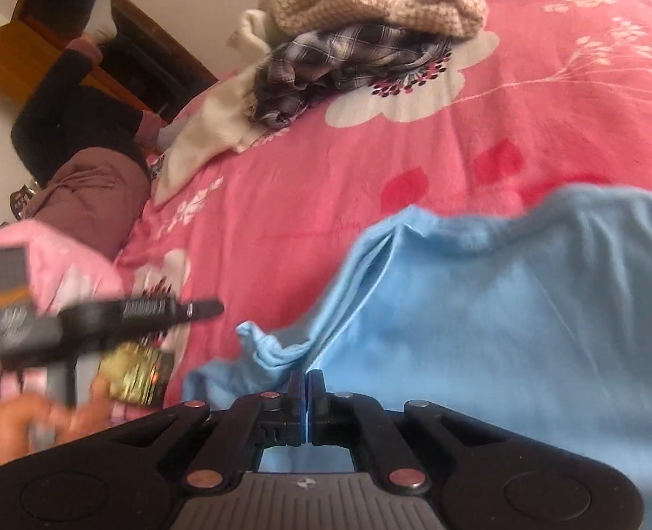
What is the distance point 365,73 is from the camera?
1.352 feet

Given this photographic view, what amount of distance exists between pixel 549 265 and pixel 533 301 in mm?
20

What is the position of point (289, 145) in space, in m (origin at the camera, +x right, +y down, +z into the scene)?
(-0.046, -0.155, 0.436)

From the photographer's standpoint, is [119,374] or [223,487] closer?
[223,487]

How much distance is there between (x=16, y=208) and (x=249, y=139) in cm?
197.0

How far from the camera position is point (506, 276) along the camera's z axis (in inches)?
6.62

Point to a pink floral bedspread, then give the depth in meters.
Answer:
(402, 130), 0.329 meters

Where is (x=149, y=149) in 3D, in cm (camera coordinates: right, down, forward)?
(-50.7, -34.9, 89.5)

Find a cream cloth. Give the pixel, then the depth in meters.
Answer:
(212, 125), 0.503 meters

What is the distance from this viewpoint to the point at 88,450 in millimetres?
53

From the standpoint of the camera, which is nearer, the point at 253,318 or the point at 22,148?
the point at 253,318

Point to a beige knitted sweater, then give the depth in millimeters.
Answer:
(379, 0), 325 millimeters

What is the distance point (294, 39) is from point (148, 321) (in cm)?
37.6

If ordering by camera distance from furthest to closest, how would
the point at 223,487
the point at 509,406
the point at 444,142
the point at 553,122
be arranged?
the point at 444,142 → the point at 553,122 → the point at 509,406 → the point at 223,487

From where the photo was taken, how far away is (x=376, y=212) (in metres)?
0.29

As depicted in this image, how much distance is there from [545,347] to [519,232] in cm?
6.4

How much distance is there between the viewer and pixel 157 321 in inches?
8.64

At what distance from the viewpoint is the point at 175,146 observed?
0.60 metres

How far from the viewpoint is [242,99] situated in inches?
18.84

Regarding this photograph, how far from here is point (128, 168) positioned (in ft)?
2.23

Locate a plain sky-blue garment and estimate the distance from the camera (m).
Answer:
[518, 312], 0.158 m

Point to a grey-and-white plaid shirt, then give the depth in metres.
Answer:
[342, 60], 0.383 metres
